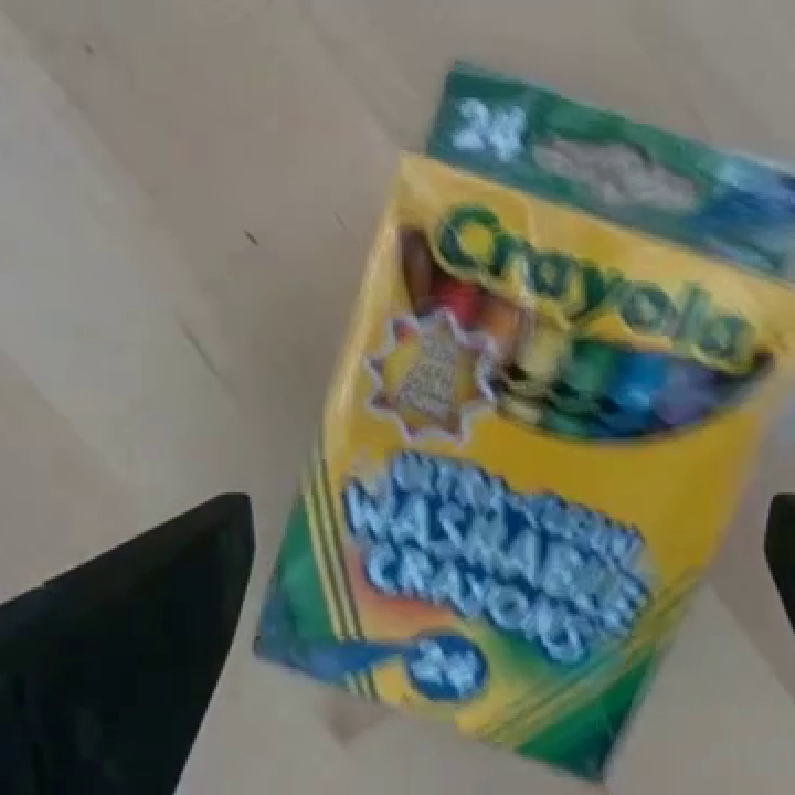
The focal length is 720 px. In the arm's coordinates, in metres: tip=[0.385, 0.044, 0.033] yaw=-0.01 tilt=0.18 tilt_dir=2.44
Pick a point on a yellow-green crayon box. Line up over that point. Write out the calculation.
Yellow-green crayon box: pixel (546, 442)
Spot straight below the gripper: (521, 494)
Error right in the picture ≈ 0.004 m
Error up in the picture ≈ 0.009 m
Picture right, in the arm's axes = (cos(yaw), sin(yaw)) = (cos(-0.01), sin(-0.01)) = (1.000, -0.010)
Picture up, in the arm's axes = (-sin(yaw), cos(yaw)) = (0.010, 1.000)
Move = error right · picture right + error up · picture up = 0.004 · (1.000, -0.010) + 0.009 · (0.010, 1.000) = (0.004, 0.009) m
Goal = tip + move = (0.385, 0.044) + (0.004, 0.009) = (0.389, 0.053) m
Length of the move = √(0.004² + 0.009²) = 0.010 m
Already lined up (within 0.02 m)? 0.010 < 0.02, so yes
